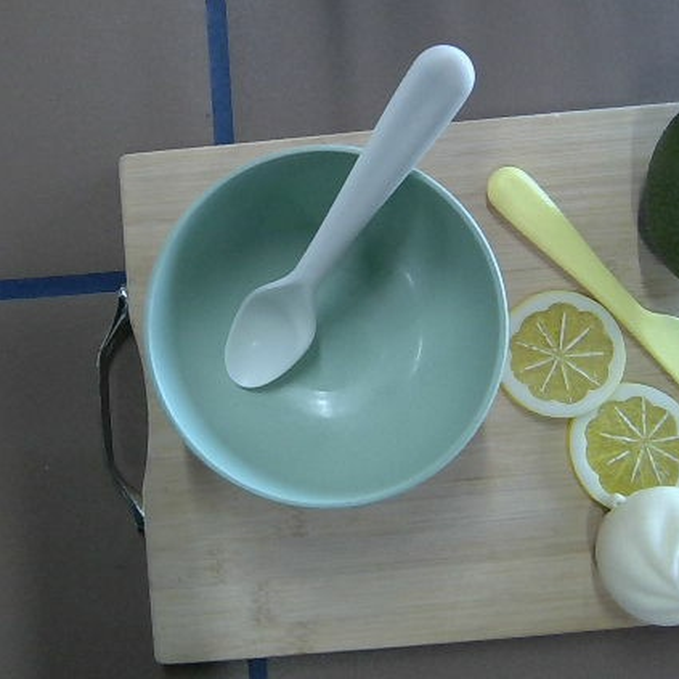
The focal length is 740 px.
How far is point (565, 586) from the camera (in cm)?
33.8
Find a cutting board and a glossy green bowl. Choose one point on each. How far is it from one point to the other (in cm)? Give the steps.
Cutting board: pixel (479, 554), depth ≈ 33.9 cm
Glossy green bowl: pixel (389, 394), depth ≈ 31.5 cm
Offset across the image ≈ 8.9 cm
Depth offset = 33.9 - 31.5 = 2.4 cm
Total distance = √(offset across the image² + depth offset²) = √(8.9² + 2.4²) = 9.2 cm
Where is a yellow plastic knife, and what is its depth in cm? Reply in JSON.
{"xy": [522, 201], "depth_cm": 34.7}
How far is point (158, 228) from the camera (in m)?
0.35
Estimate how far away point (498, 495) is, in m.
0.34
